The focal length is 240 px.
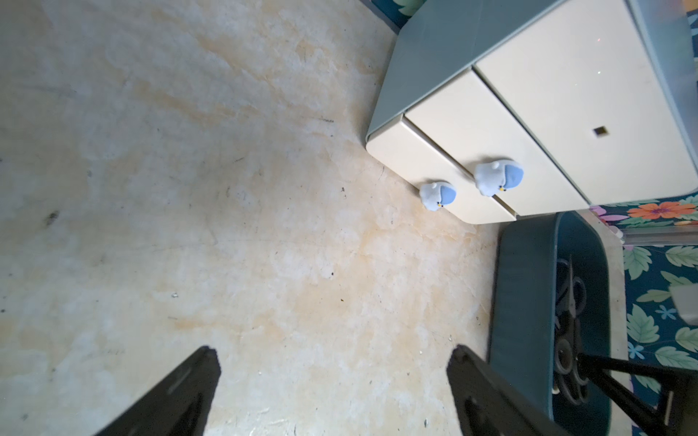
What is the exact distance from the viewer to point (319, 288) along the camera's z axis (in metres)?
0.20

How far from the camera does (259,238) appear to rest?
0.18 m

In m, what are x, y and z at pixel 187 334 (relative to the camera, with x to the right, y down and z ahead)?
(-0.093, 0.067, 0.151)

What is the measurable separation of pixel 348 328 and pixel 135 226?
0.16 metres

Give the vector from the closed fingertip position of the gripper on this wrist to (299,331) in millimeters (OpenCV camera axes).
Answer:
(-30, 29, 90)

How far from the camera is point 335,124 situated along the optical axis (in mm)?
219

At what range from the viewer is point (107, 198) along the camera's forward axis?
0.14 metres

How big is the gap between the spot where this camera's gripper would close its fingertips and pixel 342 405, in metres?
0.14

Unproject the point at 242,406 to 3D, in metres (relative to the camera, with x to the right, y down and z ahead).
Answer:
(-0.063, 0.116, 0.161)

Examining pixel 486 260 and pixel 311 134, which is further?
pixel 486 260

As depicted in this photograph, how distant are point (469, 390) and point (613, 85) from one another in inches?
6.05

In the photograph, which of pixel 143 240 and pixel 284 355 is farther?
pixel 284 355

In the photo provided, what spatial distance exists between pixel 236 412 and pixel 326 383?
0.216 ft

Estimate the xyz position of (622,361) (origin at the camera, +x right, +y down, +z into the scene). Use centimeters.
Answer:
(25.8, 12.0, 22.1)

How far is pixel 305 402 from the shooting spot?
182 mm

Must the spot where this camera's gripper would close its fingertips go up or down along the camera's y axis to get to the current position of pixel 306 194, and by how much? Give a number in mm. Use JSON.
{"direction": "up", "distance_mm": 70}

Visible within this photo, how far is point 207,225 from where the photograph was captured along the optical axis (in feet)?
0.53

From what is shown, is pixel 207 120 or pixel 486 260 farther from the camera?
pixel 486 260

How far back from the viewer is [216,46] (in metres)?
0.18

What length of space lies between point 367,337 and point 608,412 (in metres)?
0.30

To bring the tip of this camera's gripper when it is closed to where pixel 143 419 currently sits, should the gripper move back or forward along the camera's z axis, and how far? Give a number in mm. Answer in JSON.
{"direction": "back", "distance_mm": 35}

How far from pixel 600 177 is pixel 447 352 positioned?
0.20 m

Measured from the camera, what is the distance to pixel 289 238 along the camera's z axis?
0.19 metres

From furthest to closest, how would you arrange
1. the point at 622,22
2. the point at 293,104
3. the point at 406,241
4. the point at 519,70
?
the point at 406,241 → the point at 293,104 → the point at 519,70 → the point at 622,22

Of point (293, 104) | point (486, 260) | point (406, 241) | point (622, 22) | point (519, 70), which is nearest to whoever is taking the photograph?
point (622, 22)

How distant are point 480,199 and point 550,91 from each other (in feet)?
0.37

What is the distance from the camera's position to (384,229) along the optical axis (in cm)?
23.4
